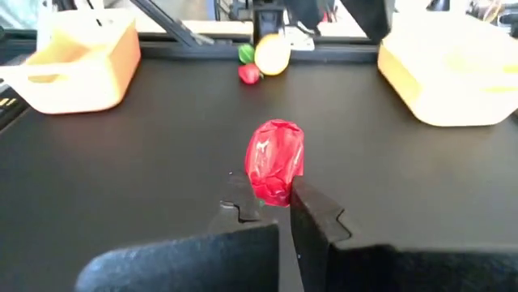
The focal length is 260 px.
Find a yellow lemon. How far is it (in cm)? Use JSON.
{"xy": [272, 49], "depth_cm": 41.8}
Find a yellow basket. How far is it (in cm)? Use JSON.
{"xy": [73, 78], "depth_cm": 32.6}
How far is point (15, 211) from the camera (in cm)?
25.4
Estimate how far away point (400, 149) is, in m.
0.316
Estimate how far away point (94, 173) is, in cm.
28.8
